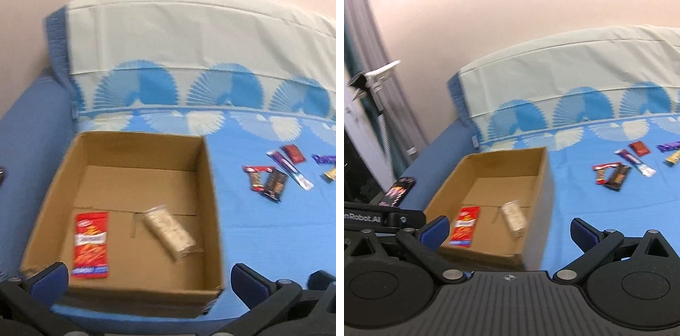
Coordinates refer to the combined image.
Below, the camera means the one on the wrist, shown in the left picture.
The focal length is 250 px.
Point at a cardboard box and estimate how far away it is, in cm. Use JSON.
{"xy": [211, 195], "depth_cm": 42.9}
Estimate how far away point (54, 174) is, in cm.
52.1
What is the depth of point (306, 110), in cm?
75.3
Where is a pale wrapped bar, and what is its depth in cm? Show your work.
Location: (170, 237)
Edge pixels: (158, 241), (179, 222)
Apparent size = √((179 − 158)² + (241 − 222)²) = 28 px
True size ≈ 5.0 cm
Distance = focal length × true size ÷ apparent size = 250 × 5.0 ÷ 28 = 44.6 cm
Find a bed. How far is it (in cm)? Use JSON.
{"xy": [291, 235], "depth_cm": 49.1}
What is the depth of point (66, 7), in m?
0.546
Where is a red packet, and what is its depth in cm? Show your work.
Location: (91, 245)
Edge pixels: (74, 245), (107, 245)
Apparent size = 107 − 74 = 33 px
True size ≈ 6.1 cm
Distance = focal length × true size ÷ apparent size = 250 × 6.1 ÷ 33 = 46.2 cm
